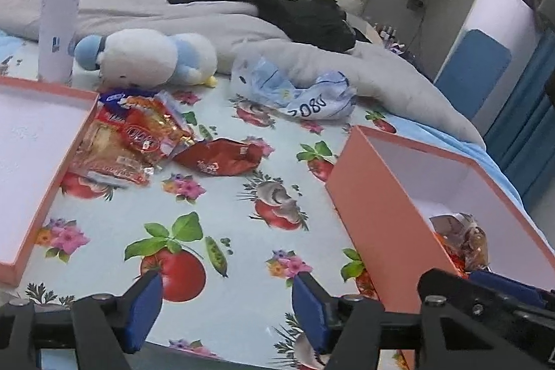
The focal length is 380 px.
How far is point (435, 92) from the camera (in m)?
1.068
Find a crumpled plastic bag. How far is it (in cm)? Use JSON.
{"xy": [299, 93], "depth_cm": 76.0}
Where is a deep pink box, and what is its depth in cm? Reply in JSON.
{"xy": [379, 199], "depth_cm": 45.6}
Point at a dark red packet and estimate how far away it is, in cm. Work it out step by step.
Pixel: (219, 158)
Endpoints: (179, 152), (260, 162)
Size in pixels = sqrt((260 - 179)^2 + (162 - 152)^2) = 82 px
Physical size ≈ 12.1 cm
Depth = focal length * physical size / size in pixels = 380 * 12.1 / 82 = 56.1 cm
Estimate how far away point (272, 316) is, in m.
0.370
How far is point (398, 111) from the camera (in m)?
0.956
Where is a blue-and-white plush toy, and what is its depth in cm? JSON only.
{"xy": [148, 58], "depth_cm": 58.1}
